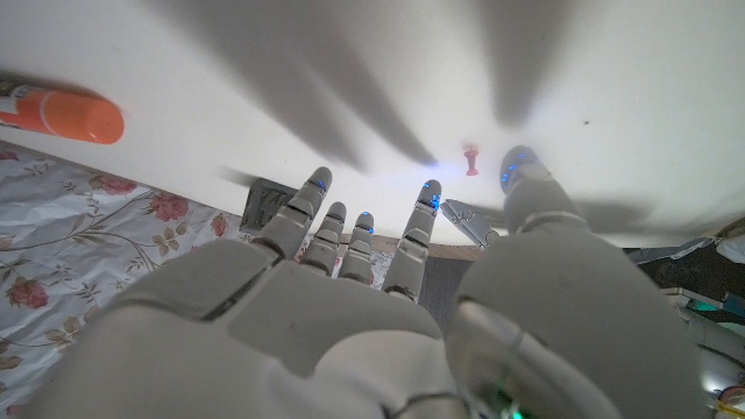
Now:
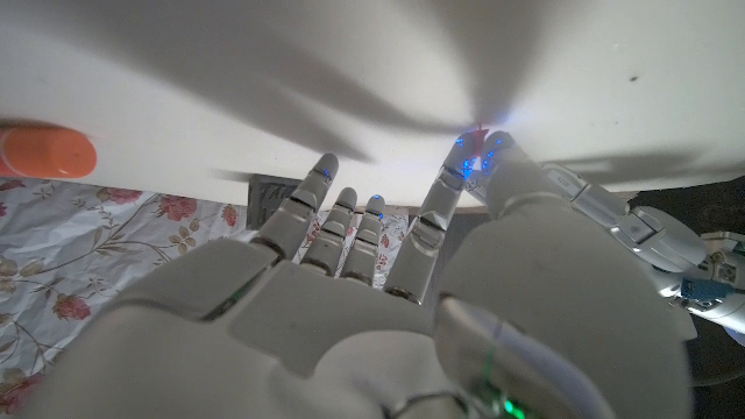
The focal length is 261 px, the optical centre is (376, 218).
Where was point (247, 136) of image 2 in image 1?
[267, 132]
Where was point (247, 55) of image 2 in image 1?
[295, 53]
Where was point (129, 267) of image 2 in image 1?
[103, 260]
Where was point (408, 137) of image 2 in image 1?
[408, 155]
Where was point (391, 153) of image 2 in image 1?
[391, 170]
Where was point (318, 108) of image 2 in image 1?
[338, 113]
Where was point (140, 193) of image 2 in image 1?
[134, 187]
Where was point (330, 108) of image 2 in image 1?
[348, 114]
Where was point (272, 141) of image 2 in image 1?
[289, 141]
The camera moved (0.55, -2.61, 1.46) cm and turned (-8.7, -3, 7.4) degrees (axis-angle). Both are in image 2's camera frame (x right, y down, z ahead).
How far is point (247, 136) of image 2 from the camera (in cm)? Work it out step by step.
In image 1: (267, 132)
Lens distortion: small
With the camera's turn undone = (267, 132) rotated by (8.7, 3, -7.4) degrees = (264, 103)
Parallax in y = 103 − 136 = -33 px
Pixels from centre = 103 − 218 = -115 px
Depth = (focal length × move down − pixels from centre × move ahead) / parallax = (261 × (-2.61) − (-115) × 1.46) / (-33) = (-681.21 − (-167.9)) / (-33) = -513.31 / (-33) = 15.6 cm
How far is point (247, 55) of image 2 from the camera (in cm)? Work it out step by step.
In image 1: (295, 53)
Lens distortion: small, but non-square pixels can throw off triangulation
Depth ≈ 9.0 cm
